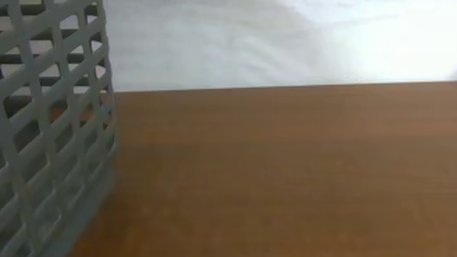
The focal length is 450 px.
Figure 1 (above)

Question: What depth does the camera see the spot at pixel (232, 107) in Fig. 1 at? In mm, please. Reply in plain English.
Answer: I'd say 578 millimeters.

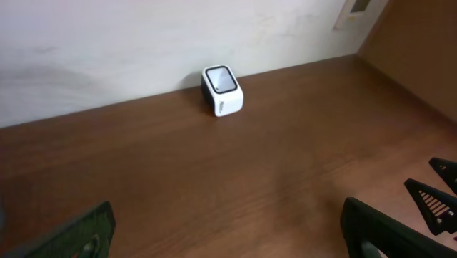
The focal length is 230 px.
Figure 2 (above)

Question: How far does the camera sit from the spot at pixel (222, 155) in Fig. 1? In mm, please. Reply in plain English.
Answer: Roughly 479 millimeters from the viewpoint.

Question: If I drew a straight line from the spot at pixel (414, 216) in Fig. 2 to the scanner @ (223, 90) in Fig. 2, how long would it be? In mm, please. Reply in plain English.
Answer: Approximately 544 millimeters.

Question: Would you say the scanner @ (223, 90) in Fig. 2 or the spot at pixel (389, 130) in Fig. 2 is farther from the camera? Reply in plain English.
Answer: I think the spot at pixel (389, 130) in Fig. 2.

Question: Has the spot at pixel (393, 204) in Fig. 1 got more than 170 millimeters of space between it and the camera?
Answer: yes

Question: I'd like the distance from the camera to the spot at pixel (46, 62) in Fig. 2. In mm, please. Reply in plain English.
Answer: I'd estimate 483 millimeters.

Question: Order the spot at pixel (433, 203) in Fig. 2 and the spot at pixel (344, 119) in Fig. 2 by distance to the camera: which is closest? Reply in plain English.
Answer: It looks like the spot at pixel (433, 203) in Fig. 2 is nearer.

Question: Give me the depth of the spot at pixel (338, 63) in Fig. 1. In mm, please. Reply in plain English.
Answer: Close to 607 millimeters.

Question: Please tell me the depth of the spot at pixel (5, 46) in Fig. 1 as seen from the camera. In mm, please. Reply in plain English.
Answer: The spot at pixel (5, 46) in Fig. 1 sits about 255 millimeters away.

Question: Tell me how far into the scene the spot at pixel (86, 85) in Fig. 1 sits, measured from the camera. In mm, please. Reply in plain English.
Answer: It's about 360 millimeters away.

